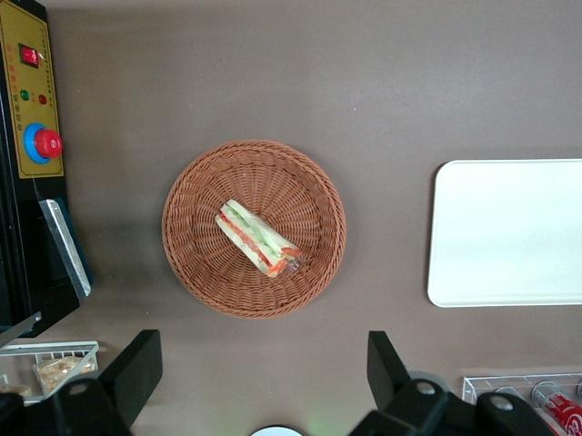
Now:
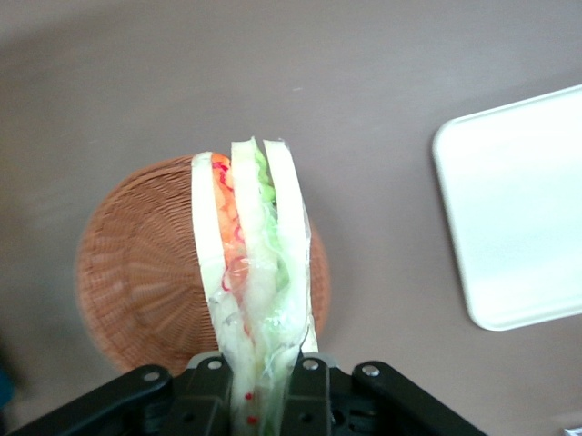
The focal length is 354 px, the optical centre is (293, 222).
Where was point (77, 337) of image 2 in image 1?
[142, 249]
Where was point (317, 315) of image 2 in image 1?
[331, 271]
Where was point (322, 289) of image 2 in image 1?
[339, 254]
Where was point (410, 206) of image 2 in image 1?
[408, 212]
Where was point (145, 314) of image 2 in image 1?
[201, 244]
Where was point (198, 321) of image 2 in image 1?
[238, 259]
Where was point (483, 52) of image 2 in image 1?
[487, 118]
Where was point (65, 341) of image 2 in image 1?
[132, 250]
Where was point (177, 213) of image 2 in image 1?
[247, 177]
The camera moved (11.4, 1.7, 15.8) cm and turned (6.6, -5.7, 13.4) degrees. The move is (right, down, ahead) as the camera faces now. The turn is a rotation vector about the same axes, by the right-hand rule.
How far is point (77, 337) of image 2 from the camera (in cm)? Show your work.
In image 1: (142, 249)
Lens distortion: small
Corrected for the turn = (142, 249) rotated by (-6.6, 5.7, -13.4) degrees = (194, 319)
Shift in x = 194 - 77 = 117 px
Pixels from centre = 194 - 293 = -99 px
Depth = (focal length * move right - pixels from centre * move ahead) / shift = (354 * 11.4 - (-99) * 15.8) / 117 = (4035.6 - (-1564.2)) / 117 = 5599.8 / 117 = 47.9 cm
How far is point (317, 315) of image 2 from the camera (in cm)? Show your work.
In image 1: (331, 271)
Lens distortion: small
Corrected for the turn = (331, 271) rotated by (-6.6, 5.7, -13.4) degrees = (384, 299)
Shift in x = 384 - 317 = 67 px
Pixels from centre = 384 - 293 = 91 px
Depth = (focal length * move right - pixels from centre * move ahead) / shift = (354 * 11.4 - 91 * 15.8) / 67 = (4035.6 - 1437.8) / 67 = 2597.8 / 67 = 38.8 cm
